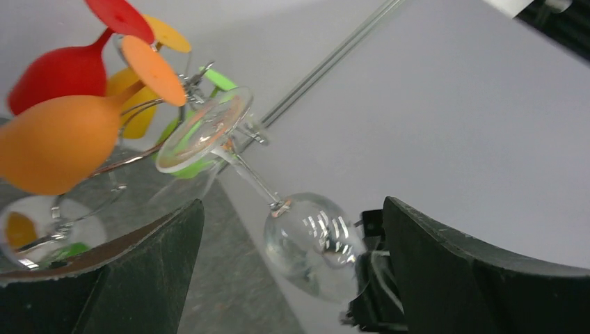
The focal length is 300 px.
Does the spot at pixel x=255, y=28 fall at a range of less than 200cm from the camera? yes
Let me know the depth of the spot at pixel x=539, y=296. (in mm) Somewhere near 54mm.
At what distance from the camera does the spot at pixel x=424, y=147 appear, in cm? Somewhere near 79.0cm.
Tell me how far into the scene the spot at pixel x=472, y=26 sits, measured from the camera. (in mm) Looks like 792mm.
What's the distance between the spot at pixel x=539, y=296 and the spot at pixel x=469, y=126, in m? Close to 0.809m.
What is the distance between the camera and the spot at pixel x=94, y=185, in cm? 58.0cm.
